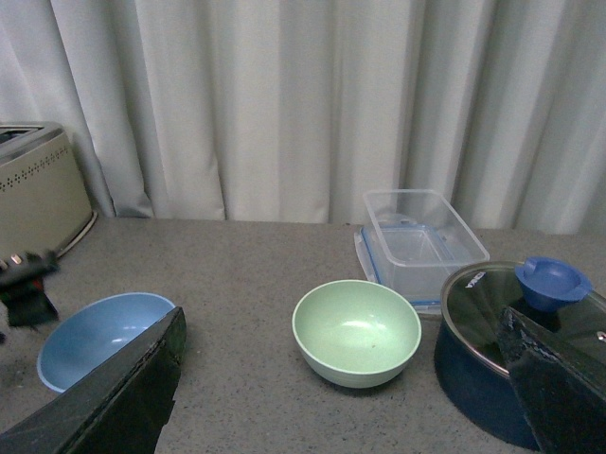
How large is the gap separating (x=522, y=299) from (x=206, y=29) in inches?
20.70

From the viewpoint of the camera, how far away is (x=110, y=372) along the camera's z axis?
0.074 m

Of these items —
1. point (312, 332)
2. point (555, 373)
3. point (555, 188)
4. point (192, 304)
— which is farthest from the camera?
point (555, 188)

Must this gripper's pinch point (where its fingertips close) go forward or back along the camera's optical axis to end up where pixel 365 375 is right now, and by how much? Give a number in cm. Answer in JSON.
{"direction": "forward", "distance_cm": 23.8}

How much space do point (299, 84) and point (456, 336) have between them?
0.407 meters

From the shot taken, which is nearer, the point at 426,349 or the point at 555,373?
the point at 555,373

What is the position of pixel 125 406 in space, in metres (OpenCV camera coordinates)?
(-0.035, 0.034, 0.072)

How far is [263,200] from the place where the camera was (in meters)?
0.669

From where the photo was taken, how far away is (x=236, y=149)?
0.619 meters

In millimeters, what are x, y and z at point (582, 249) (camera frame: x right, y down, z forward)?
(454, 28, 608)

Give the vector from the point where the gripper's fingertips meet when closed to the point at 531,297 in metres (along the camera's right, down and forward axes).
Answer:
(0.191, 0.035, 0.225)

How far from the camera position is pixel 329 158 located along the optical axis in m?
0.631

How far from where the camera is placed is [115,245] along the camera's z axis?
630mm

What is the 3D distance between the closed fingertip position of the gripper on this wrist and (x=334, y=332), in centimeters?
35.1

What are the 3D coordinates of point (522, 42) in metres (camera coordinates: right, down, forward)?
(0.312, -0.271, 0.533)

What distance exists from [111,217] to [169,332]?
0.707 metres

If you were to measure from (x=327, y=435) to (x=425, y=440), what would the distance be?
0.294 feet

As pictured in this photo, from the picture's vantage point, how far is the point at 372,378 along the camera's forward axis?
1.133ft

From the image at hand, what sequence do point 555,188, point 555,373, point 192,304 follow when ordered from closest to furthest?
point 555,373 → point 192,304 → point 555,188

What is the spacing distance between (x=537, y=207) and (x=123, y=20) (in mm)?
743

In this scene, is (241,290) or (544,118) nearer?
(241,290)

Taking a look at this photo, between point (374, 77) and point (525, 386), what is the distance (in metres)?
0.540

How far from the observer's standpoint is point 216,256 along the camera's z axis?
0.597 metres

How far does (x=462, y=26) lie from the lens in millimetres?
524

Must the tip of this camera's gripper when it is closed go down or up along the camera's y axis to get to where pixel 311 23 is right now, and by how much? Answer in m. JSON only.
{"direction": "up", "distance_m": 0.310}

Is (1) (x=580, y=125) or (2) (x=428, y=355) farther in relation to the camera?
(1) (x=580, y=125)

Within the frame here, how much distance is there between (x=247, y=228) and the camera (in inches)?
26.38
